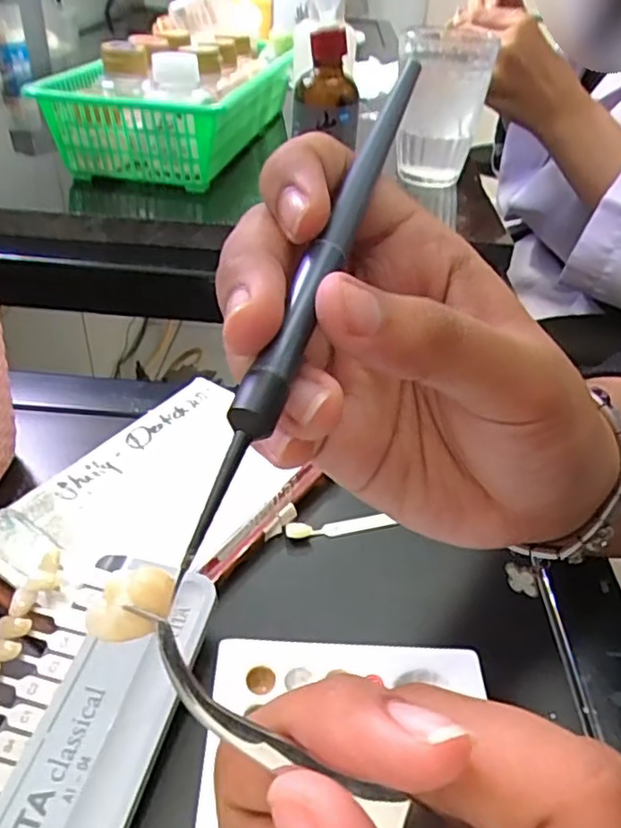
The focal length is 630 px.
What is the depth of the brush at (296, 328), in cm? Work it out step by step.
Edges: (399, 79), (188, 567)
True size across the view ≈ 11.2 cm
Apparent size = √((399 − 188)² + (567 − 79)²) = 532 px
Distance from the camera = focal length × true size ÷ apparent size = 630 × 11.2 ÷ 532 = 13.3 cm
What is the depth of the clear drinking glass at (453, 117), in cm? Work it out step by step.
Edges: (452, 30), (427, 188)
True size across the view ≈ 11.3 cm
Apparent size = √((452 − 427)² + (188 − 30)²) = 160 px
Distance from the camera = focal length × true size ÷ apparent size = 630 × 11.3 ÷ 160 = 44.5 cm
